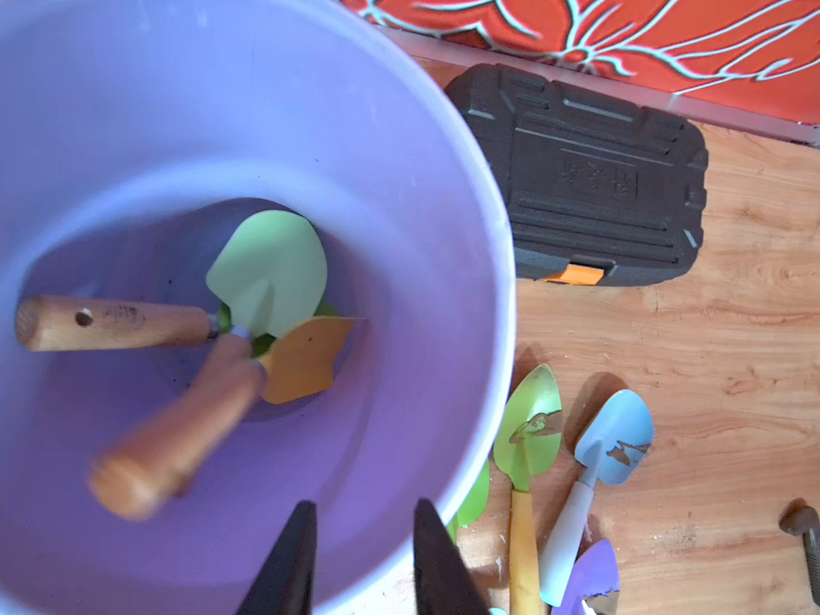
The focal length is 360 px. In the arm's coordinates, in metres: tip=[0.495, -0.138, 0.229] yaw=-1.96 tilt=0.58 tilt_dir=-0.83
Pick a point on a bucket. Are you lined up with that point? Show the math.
Bucket: at (70, 167)
Going straight down, the gripper lands at: (289, 395)
Error right in the image ≈ -0.101 m
Error up in the image ≈ 0.109 m
Image right, in the arm's axes = (cos(yaw), sin(yaw)) = (cos(-1.96), sin(-1.96)) = (-0.379, -0.925)
Image up, in the arm's axes = (-sin(yaw), cos(yaw)) = (0.925, -0.379)
Move = error right · image right + error up · image up = -0.101 · (-0.379, -0.925) + 0.109 · (0.925, -0.379) = (0.139, 0.052) m
Goal = tip + move = (0.495, -0.138) + (0.139, 0.052) = (0.634, -0.086) m
Distance to move = √(0.139² + 0.052²) = 0.148 m
Lined up (within 0.02 m)? 0.148 ≥ 0.02, so no
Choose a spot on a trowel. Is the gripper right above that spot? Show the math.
Trowel: at (614, 442)
Going straight down, the gripper lands at: (289, 395)
Error right in the image ≈ 0.317 m
Error up in the image ≈ -0.055 m
Image right, in the arm's axes = (cos(yaw), sin(yaw)) = (cos(-1.96), sin(-1.96)) = (-0.379, -0.925)
Image up, in the arm's axes = (-sin(yaw), cos(yaw)) = (0.925, -0.379)
Move = error right · image right + error up · image up = 0.317 · (-0.379, -0.925) + (-0.055) · (0.925, -0.379) = (-0.171, -0.272) m
Goal = tip + move = (0.495, -0.138) + (-0.171, -0.272) = (0.324, -0.410) m
Distance to move = √((-0.171)² + (-0.272)²) = 0.321 m
Lined up (within 0.02 m)? 0.321 ≥ 0.02, so no
